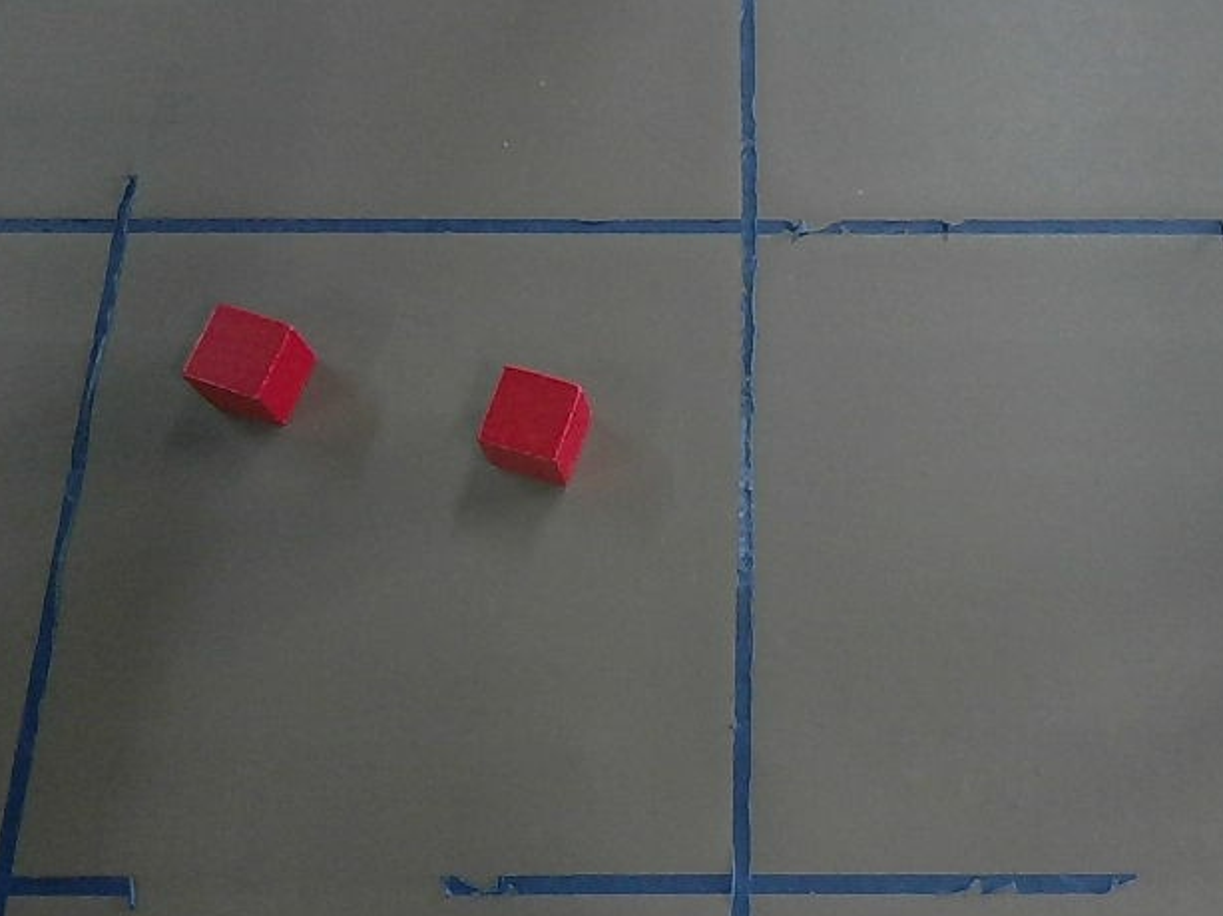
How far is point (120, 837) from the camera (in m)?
0.761
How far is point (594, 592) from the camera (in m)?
0.812
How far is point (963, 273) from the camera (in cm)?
88.8
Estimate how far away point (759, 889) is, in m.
0.758
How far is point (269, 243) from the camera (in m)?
0.891
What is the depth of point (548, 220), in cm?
89.7
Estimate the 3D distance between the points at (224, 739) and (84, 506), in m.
0.167
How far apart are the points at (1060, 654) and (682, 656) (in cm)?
21.8
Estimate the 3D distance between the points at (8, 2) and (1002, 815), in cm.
83.8
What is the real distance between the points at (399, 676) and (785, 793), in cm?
23.0
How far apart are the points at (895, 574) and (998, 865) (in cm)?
17.0
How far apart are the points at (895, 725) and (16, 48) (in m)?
0.731
